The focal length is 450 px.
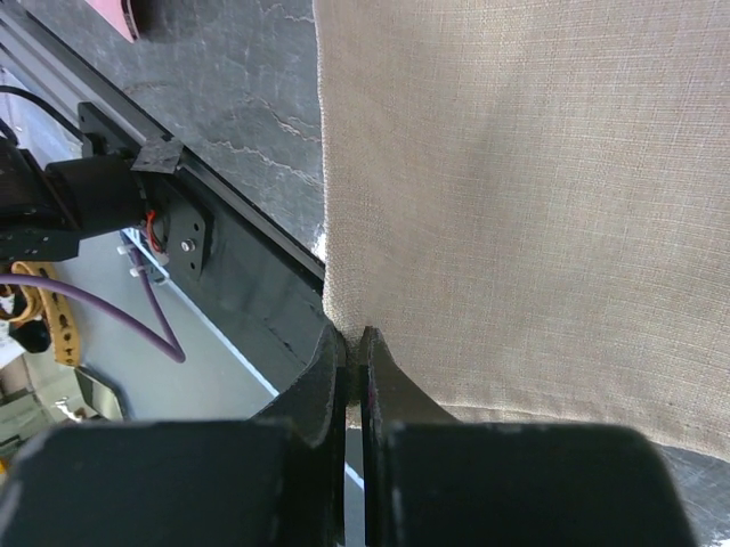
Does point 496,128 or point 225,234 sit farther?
point 225,234

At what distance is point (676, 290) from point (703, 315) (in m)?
0.012

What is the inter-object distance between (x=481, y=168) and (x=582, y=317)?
7.3cm

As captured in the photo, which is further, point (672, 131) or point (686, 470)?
point (686, 470)

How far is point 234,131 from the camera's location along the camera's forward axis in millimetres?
292

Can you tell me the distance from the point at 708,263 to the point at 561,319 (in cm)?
5.4

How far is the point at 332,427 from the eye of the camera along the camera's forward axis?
2.89 inches

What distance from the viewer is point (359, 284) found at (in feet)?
0.447

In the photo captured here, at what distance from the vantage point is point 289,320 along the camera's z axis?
0.321 meters

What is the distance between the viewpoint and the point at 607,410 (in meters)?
0.181

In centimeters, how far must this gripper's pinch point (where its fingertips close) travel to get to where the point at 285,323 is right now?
18.5

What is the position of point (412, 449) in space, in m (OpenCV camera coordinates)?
(0.004, 0.013, 0.034)

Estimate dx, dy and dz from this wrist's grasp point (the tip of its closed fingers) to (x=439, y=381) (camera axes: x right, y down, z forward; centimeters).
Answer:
(3.5, 2.6, 4.5)

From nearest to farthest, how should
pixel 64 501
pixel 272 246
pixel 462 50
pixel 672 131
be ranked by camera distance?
pixel 64 501 → pixel 672 131 → pixel 462 50 → pixel 272 246

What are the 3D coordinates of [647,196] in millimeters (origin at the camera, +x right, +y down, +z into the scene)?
(99, -27, 154)

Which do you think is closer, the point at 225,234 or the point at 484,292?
the point at 484,292

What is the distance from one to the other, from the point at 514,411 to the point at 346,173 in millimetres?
137

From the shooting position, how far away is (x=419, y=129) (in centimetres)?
18.7

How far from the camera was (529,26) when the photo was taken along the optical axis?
0.161 metres

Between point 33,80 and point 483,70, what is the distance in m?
0.520

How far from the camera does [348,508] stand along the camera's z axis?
7.6cm

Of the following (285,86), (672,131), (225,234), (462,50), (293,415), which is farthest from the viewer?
(225,234)

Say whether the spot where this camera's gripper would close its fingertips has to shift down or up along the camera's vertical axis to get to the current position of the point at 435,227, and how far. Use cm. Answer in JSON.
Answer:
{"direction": "up", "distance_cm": 4.1}

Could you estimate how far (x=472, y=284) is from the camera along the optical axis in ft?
0.642

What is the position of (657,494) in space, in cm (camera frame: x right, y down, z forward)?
(2.1, 1.6, 3.1)

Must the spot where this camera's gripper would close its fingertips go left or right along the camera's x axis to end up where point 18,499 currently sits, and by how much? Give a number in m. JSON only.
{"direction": "left", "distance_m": 0.023}

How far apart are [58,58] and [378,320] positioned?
18.17 inches
